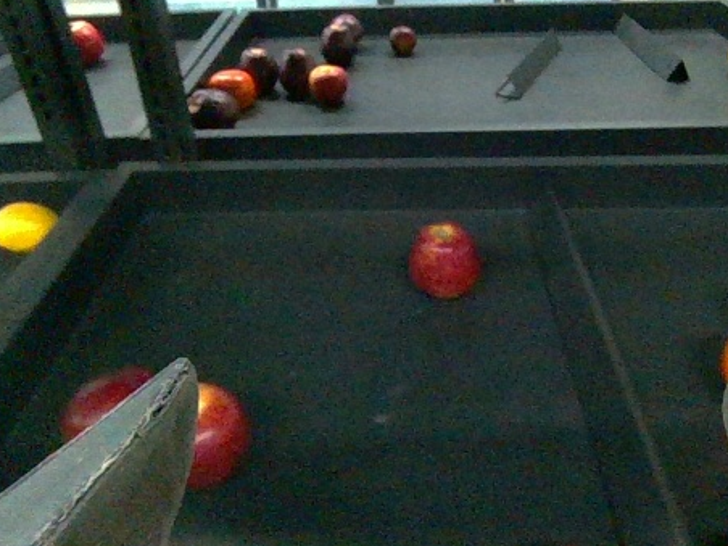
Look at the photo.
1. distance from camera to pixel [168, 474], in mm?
90 millimeters.
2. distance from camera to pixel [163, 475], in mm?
89 millimeters.
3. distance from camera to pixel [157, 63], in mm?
869 millimeters.
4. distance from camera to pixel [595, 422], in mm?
557 millimeters.
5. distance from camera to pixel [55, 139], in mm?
906 millimeters.
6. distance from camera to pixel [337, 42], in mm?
1380 millimeters.
